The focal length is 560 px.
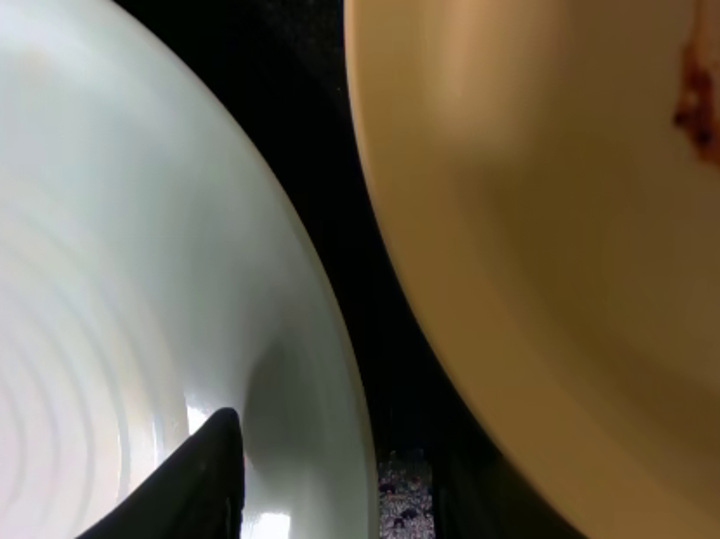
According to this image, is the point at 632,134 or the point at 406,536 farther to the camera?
the point at 406,536

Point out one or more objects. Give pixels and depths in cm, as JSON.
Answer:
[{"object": "yellow plate", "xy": [597, 238], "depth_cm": 7.7}]

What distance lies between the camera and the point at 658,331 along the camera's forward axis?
7.6cm

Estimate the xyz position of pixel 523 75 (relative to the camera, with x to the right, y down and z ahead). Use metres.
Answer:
(0.022, -0.026, 0.076)

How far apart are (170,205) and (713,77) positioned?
0.087 m

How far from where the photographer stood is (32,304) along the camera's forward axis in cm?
11.3

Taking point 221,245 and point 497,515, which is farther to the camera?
point 221,245

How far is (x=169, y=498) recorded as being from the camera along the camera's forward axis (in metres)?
0.068

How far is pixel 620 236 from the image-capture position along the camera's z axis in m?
0.076

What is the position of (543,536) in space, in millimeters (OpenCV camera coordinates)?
(20, 29, 63)

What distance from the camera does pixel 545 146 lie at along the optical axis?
77 millimetres

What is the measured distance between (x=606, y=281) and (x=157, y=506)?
0.209 ft

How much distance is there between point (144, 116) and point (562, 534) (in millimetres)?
91

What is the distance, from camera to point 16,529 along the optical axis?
11.8 centimetres

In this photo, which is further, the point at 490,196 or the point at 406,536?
the point at 406,536

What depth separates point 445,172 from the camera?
0.073m

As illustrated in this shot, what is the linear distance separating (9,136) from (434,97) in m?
0.087

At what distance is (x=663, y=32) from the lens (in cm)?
7.4
